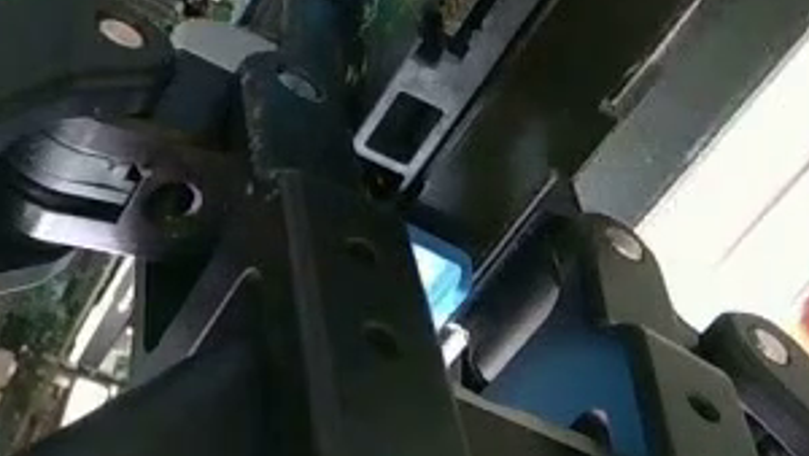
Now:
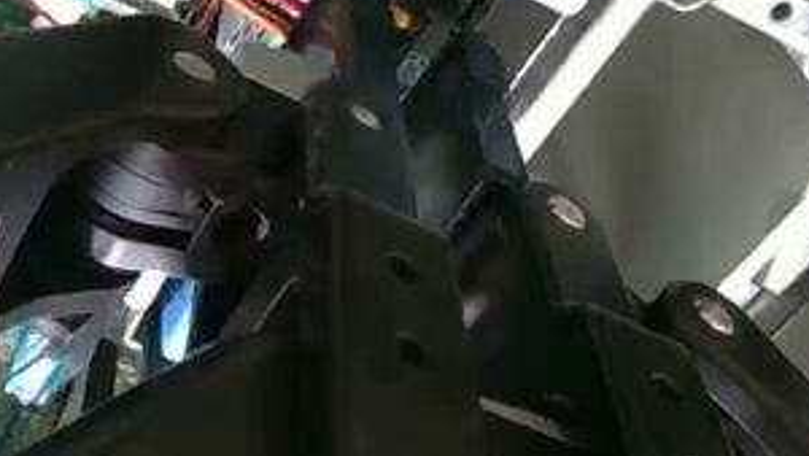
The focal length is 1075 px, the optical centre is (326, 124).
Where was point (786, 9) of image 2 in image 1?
out of view
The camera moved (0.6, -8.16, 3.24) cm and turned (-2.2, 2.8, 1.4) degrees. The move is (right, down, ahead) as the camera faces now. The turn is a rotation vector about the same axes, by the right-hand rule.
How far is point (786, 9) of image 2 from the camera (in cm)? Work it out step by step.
In image 1: out of view, so can't triangulate
Depth by eye ≈ 15.0 cm
